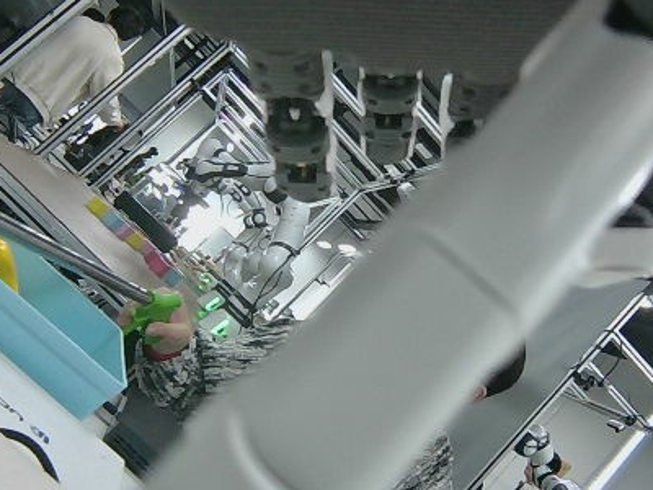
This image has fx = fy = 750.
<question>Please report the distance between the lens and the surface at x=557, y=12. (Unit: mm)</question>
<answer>94mm</answer>
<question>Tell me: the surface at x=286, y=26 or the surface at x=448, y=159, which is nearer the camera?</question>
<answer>The surface at x=448, y=159</answer>
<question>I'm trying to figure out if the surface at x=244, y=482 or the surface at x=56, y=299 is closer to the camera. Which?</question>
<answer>The surface at x=244, y=482</answer>
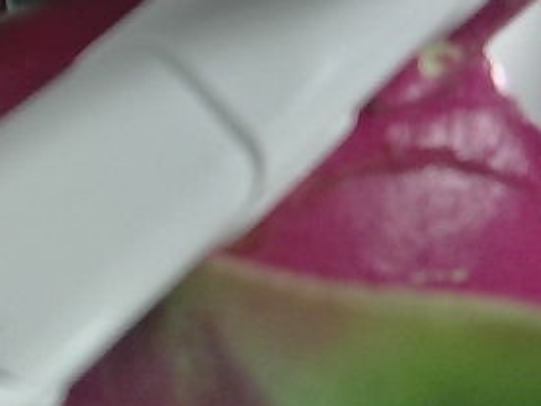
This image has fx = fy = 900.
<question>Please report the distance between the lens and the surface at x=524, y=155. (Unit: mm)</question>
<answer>91mm</answer>
